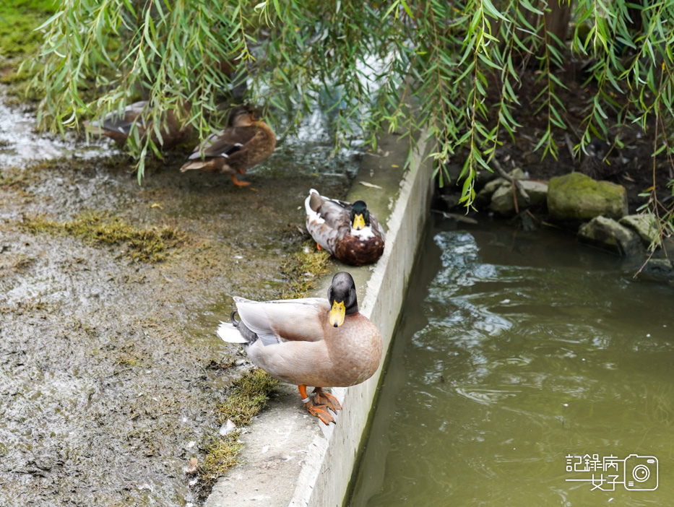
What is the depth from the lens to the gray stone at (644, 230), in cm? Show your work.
Opposite edges: (624, 216), (659, 243)
Real size across the line of sight ≈ 38.0 cm
Apparent size = √((659 − 624)² + (243 − 216)²) = 44 px
Focal length ≈ 680 px
Depth = focal length × real size ÷ apparent size = 680 × 38.0 ÷ 44 = 587.3 cm
